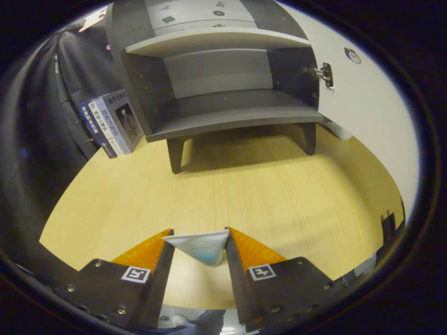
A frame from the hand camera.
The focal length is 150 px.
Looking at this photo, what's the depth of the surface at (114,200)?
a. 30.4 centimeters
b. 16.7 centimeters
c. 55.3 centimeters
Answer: a
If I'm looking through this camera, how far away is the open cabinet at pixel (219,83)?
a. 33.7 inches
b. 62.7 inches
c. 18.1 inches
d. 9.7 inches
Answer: c
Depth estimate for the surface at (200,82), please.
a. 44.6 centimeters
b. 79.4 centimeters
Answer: a
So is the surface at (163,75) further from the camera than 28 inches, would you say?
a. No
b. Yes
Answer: a
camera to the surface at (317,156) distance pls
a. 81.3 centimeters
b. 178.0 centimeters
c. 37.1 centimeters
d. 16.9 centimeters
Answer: c
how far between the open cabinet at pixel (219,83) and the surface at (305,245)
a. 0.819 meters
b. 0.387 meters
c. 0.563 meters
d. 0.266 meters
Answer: c
